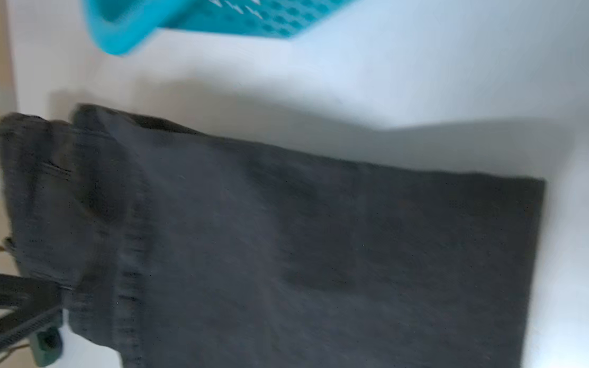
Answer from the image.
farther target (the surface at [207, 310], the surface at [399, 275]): surface at [207, 310]
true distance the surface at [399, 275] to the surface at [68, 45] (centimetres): 47.9
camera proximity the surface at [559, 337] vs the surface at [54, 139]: surface at [559, 337]
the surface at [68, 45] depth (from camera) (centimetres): 49.2
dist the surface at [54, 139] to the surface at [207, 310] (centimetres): 27.1
